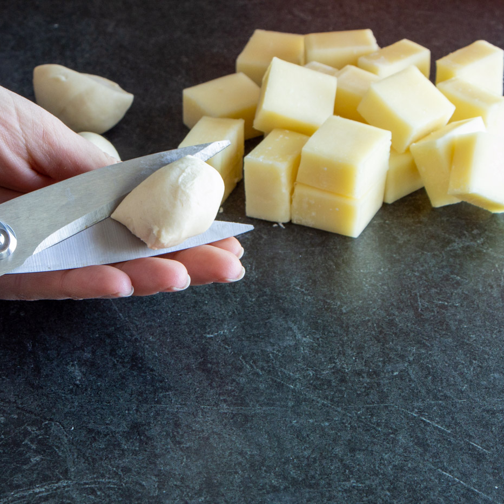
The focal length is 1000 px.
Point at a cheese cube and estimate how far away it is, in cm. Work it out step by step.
Pixel: (405, 107)
Endpoints: (360, 102), (454, 111)
Apparent size = sqrt((454 - 360)**2 + (111 - 102)**2) = 94 px
Actual size ~ 4.2 cm
Depth = focal length * actual size / apparent size = 1000 * 4.2 / 94 = 44.7 cm
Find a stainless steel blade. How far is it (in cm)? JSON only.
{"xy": [33, 223], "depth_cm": 34.3}
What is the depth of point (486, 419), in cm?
35.8
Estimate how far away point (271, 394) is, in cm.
36.3
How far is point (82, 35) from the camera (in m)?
0.539
